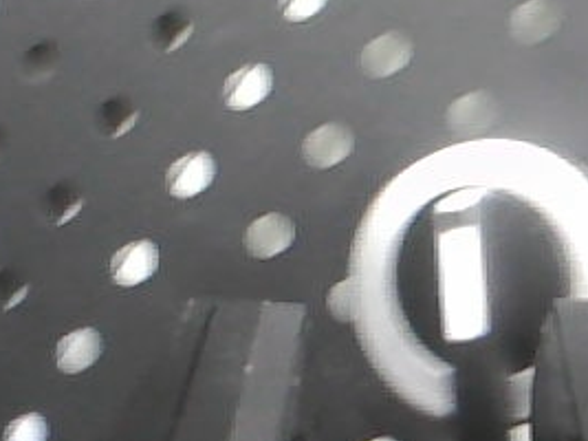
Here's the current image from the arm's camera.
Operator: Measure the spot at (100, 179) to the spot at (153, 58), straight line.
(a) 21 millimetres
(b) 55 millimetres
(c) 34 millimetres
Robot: (a)
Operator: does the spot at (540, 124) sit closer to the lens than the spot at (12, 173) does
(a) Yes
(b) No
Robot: (a)
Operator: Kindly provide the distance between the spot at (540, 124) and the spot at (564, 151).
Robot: 5 millimetres
